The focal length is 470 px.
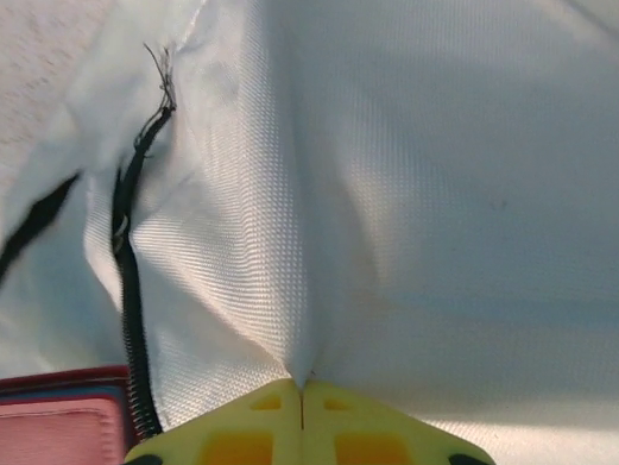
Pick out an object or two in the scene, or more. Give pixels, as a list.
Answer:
- zipper (131, 299)

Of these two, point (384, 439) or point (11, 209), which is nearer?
point (384, 439)

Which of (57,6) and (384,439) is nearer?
(384,439)

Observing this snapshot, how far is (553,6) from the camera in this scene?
0.571ft

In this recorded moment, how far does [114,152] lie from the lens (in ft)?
0.87

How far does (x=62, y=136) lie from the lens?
289 mm

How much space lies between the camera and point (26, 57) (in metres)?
0.30

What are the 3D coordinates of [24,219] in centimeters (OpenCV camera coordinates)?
(-19.2, -0.9, 30.6)

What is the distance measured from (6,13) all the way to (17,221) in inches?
5.46

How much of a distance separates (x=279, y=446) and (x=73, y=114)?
11.06 inches

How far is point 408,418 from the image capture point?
0.242 ft

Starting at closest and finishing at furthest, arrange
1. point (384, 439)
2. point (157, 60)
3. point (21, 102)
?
point (384, 439) < point (157, 60) < point (21, 102)

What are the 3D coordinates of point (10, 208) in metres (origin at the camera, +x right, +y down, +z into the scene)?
(-0.205, -0.016, 0.310)

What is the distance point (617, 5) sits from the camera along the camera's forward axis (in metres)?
0.17

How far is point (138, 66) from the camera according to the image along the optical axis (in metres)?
0.26

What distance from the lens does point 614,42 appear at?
17.2cm

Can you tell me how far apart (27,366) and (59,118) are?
0.550ft
